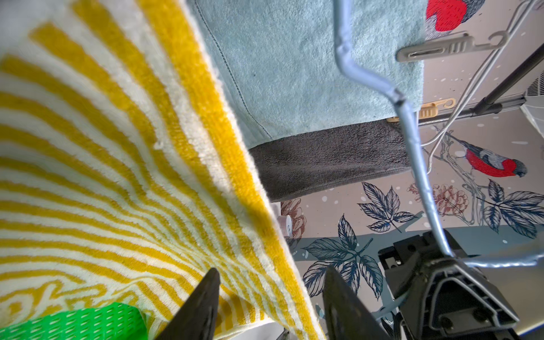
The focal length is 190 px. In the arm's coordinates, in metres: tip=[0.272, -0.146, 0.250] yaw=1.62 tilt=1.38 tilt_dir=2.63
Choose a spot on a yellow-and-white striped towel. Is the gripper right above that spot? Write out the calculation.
Yellow-and-white striped towel: at (135, 202)
Spot straight below the gripper: (44, 278)
Gap right in the picture ≈ -0.017 m (as if seen from straight overhead; perspective puts the point's pixel right of the landing spot)
Gap up in the picture ≈ 0.041 m
Picture right, in the arm's axes = (cos(yaw), sin(yaw)) = (cos(1.62), sin(1.62)) = (-0.049, 0.999)
Picture up, in the arm's axes = (-sin(yaw), cos(yaw)) = (-0.999, -0.049)
Move = gap right × picture right + gap up × picture up = -0.017 × (-0.049, 0.999) + 0.041 × (-0.999, -0.049) = (-0.040, -0.019) m
New position = tip + move = (0.272, -0.146) + (-0.040, -0.019) = (0.232, -0.165) m
Length of the move = √((-0.040)² + (-0.019)²) = 0.044 m
Lined up (within 0.02 m)? 0.044 ≥ 0.02, so no
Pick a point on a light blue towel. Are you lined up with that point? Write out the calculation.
Light blue towel: at (269, 40)
Spot straight below the gripper: (44, 278)
Gap right in the picture ≈ 0.019 m
Gap up in the picture ≈ 0.230 m
Picture right, in the arm's axes = (cos(yaw), sin(yaw)) = (cos(1.62), sin(1.62)) = (-0.049, 0.999)
Picture up, in the arm's axes = (-sin(yaw), cos(yaw)) = (-0.999, -0.049)
Move = gap right × picture right + gap up × picture up = 0.019 × (-0.049, 0.999) + 0.230 × (-0.999, -0.049) = (-0.231, 0.008) m
New position = tip + move = (0.272, -0.146) + (-0.231, 0.008) = (0.041, -0.138) m
Length of the move = √((-0.231)² + 0.008²) = 0.231 m
Lined up (within 0.02 m)? 0.231 ≥ 0.02, so no
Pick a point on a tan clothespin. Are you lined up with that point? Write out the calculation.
Tan clothespin: at (429, 108)
Spot straight below the gripper: (44, 278)
Gap right in the picture ≈ 0.144 m
Gap up in the picture ≈ 0.181 m
Picture right, in the arm's axes = (cos(yaw), sin(yaw)) = (cos(1.62), sin(1.62)) = (-0.049, 0.999)
Picture up, in the arm's axes = (-sin(yaw), cos(yaw)) = (-0.999, -0.049)
Move = gap right × picture right + gap up × picture up = 0.144 × (-0.049, 0.999) + 0.181 × (-0.999, -0.049) = (-0.188, 0.135) m
New position = tip + move = (0.272, -0.146) + (-0.188, 0.135) = (0.084, -0.011) m
Length of the move = √((-0.188)² + 0.135²) = 0.231 m
Lined up (within 0.02 m)? 0.231 ≥ 0.02, so no
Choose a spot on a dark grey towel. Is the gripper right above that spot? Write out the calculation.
Dark grey towel: at (305, 163)
Spot straight below the gripper: (44, 278)
Gap right in the picture ≈ 0.183 m
Gap up in the picture ≈ 0.161 m
Picture right, in the arm's axes = (cos(yaw), sin(yaw)) = (cos(1.62), sin(1.62)) = (-0.049, 0.999)
Picture up, in the arm's axes = (-sin(yaw), cos(yaw)) = (-0.999, -0.049)
Move = gap right × picture right + gap up × picture up = 0.183 × (-0.049, 0.999) + 0.161 × (-0.999, -0.049) = (-0.170, 0.175) m
New position = tip + move = (0.272, -0.146) + (-0.170, 0.175) = (0.102, 0.029) m
Length of the move = √((-0.170)² + 0.175²) = 0.244 m
Lined up (within 0.02 m)? 0.244 ≥ 0.02, so no
